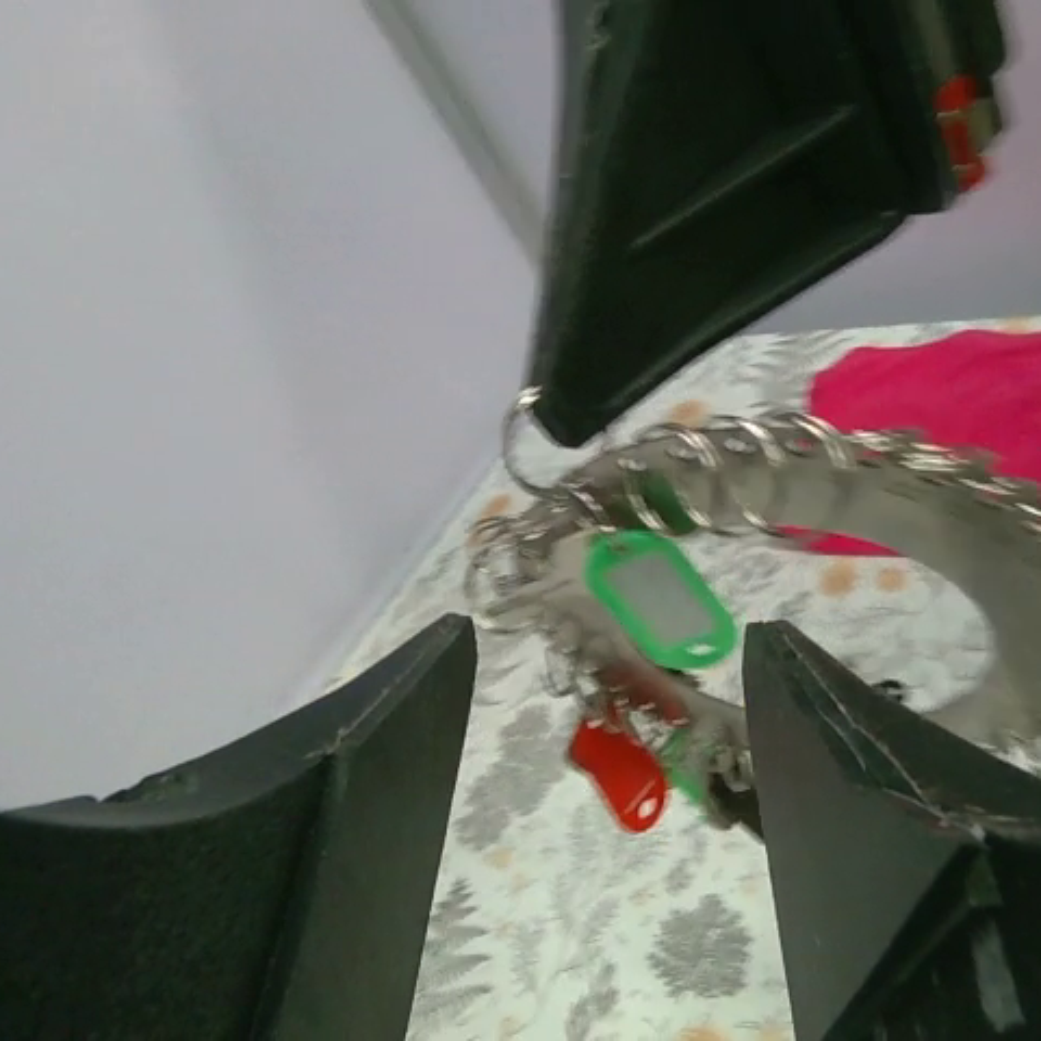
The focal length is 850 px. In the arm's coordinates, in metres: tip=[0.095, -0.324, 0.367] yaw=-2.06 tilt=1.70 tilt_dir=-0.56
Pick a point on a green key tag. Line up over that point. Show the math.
Green key tag: at (643, 575)
Where the gripper would land: below the picture
Offset right in the picture ≈ 0.001 m
Offset up in the picture ≈ 0.028 m
Picture right, in the arm's axes = (cos(yaw), sin(yaw)) = (cos(-2.06), sin(-2.06)) = (-0.470, -0.883)
Picture up, in the arm's axes = (-sin(yaw), cos(yaw)) = (0.883, -0.470)
Move = offset right × picture right + offset up × picture up = 0.001 × (-0.470, -0.883) + 0.028 × (0.883, -0.470) = (0.024, -0.014) m
Goal = tip + move = (0.095, -0.324) + (0.024, -0.014) = (0.119, -0.338) m
Length of the move = √(0.024² + (-0.014)²) = 0.028 m
Lined up already (within 0.02 m)? 0.028 ≥ 0.02, so no
